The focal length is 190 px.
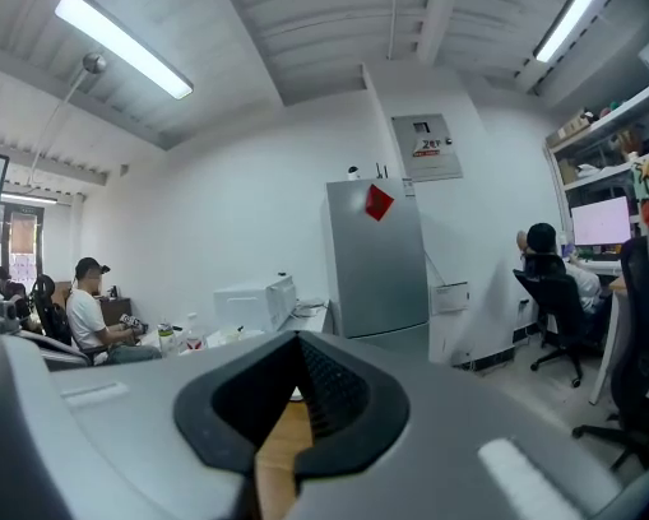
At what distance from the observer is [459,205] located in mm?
1309

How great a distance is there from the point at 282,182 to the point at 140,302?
2348mm

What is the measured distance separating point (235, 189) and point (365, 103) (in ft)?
4.89

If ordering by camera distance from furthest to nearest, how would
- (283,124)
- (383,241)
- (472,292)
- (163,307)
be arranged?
(163,307), (283,124), (472,292), (383,241)

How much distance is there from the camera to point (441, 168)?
1298 millimetres

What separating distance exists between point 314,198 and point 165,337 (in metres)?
1.38

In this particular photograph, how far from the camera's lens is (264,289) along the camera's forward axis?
82.6cm

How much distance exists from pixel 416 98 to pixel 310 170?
113.6 centimetres

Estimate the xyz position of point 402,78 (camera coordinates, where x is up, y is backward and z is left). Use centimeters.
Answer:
(159.3, -126.9, -76.8)

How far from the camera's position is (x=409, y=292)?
3.353 ft

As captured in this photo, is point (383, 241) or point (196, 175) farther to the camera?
point (196, 175)

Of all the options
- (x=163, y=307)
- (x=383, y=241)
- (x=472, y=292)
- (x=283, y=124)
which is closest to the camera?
(x=383, y=241)

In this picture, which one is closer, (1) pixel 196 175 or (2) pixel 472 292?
(2) pixel 472 292

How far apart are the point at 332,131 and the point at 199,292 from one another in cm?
201.2

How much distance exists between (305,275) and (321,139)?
3.972 ft

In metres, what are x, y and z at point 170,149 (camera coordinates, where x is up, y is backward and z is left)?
(1.363, -1.698, 1.898)

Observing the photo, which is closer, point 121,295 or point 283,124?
point 283,124

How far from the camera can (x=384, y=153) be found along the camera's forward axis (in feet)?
4.84

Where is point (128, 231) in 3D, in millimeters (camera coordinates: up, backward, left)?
(331, -1796, 2639)

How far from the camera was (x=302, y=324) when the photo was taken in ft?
3.42

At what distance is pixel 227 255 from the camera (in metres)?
1.64

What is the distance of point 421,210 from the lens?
1.33m

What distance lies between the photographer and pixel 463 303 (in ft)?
4.34
